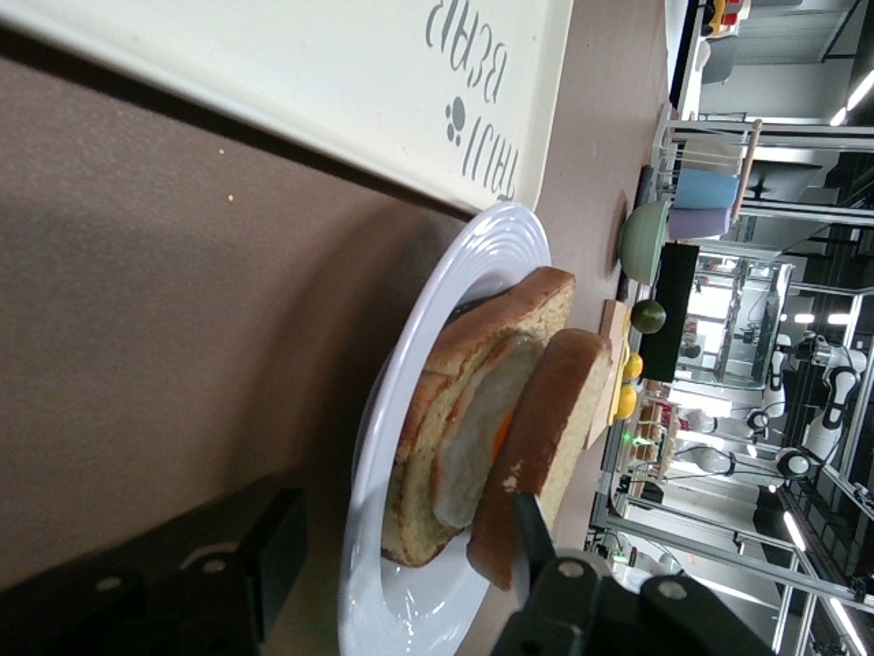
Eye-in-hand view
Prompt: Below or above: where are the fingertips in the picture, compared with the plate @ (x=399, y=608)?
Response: In the picture, the fingertips are above the plate @ (x=399, y=608).

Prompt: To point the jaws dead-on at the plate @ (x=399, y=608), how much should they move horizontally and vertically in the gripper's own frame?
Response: In gripper coordinates, pointing the fingers straight at the plate @ (x=399, y=608) calls for a shift of 0.007 m left and 0.057 m down.

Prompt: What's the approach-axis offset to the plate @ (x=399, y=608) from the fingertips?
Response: Looks like 0.050 m.

